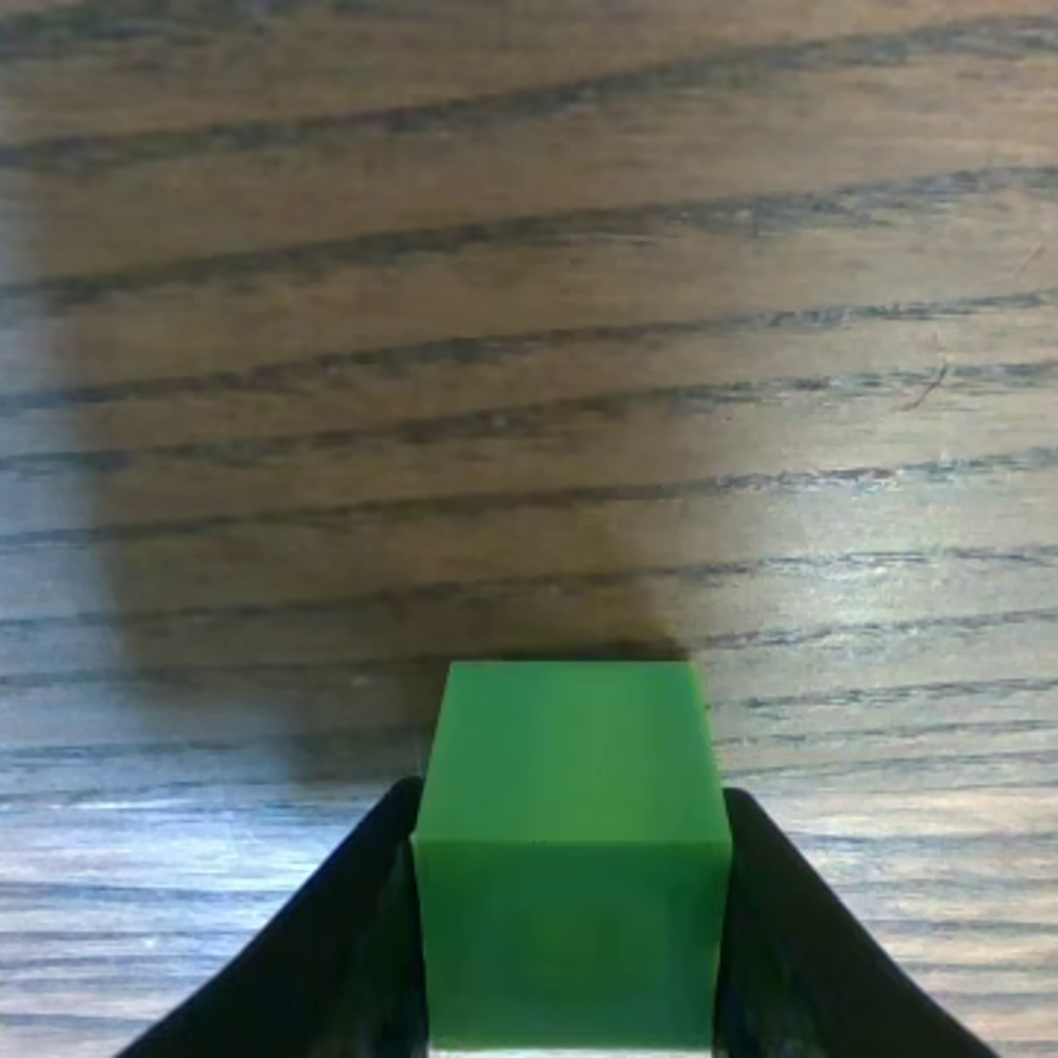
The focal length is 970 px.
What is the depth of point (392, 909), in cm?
8.0
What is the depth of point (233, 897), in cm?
11.7
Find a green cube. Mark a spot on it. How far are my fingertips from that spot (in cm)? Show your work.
Where the fingertips would meet: pixel (568, 835), depth ≈ 9.9 cm
Green cube: pixel (574, 847), depth ≈ 8.1 cm
Ahead = object depth - fingertip depth = 8.1 - 9.9 = -1.8 cm
Right of the fingertips ≈ 0.0 cm
Down from the fingertips ≈ -0.5 cm
Straight-line distance = sqrt(ahead^2 + right^2 + down^2) = sqrt((-1.8)^2 + 0.0^2 + (-0.5)^2) = 1.9 cm
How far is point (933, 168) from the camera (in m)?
0.085
